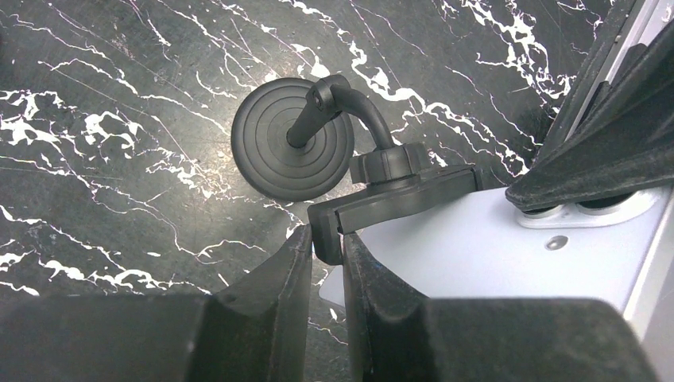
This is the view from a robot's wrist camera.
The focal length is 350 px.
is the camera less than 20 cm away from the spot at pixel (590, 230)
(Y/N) Y
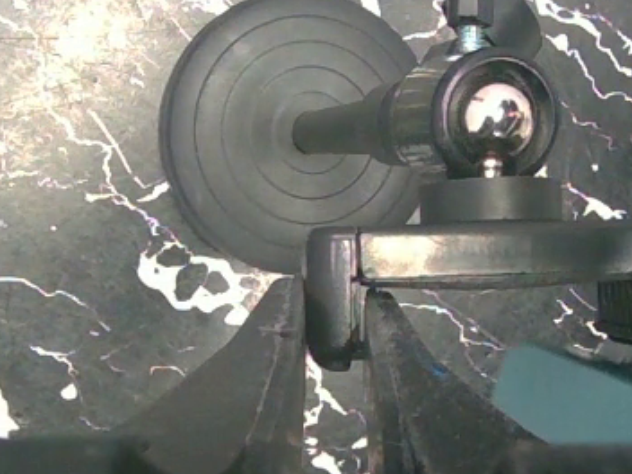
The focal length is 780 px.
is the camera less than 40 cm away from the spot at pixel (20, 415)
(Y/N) Y
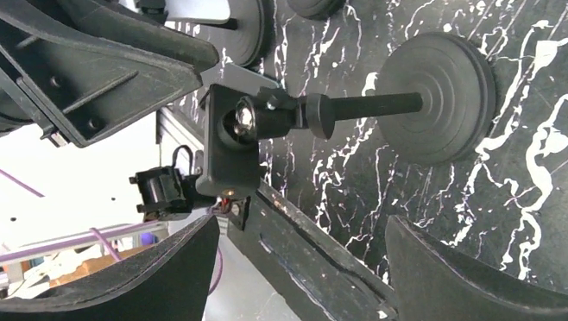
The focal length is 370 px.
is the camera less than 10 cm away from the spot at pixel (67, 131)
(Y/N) N
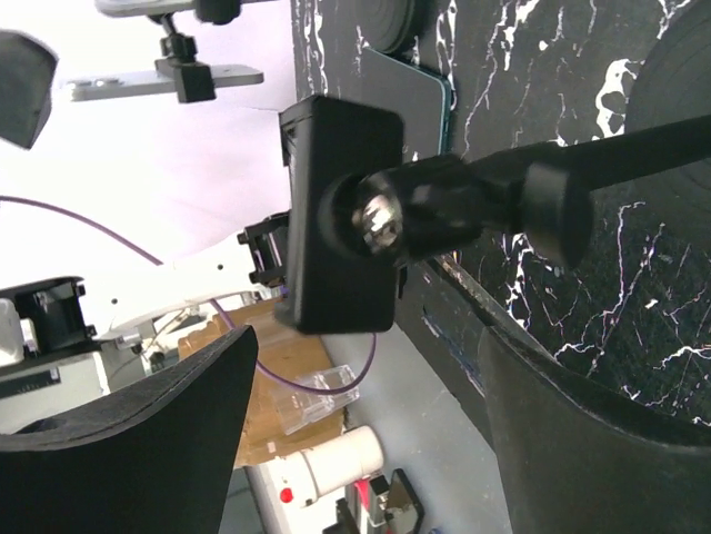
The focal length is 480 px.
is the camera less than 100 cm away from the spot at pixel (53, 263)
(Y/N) Y
